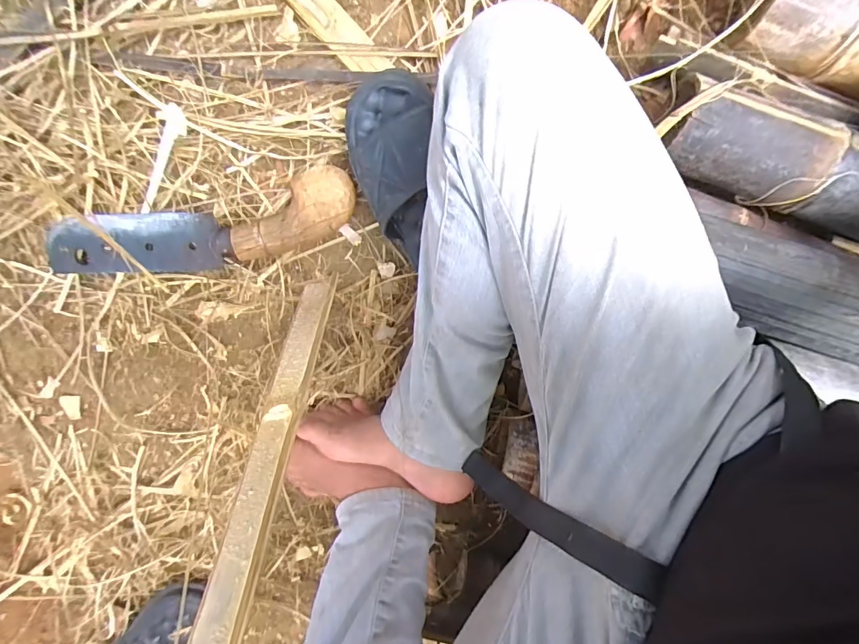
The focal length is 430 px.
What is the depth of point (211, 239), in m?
0.469
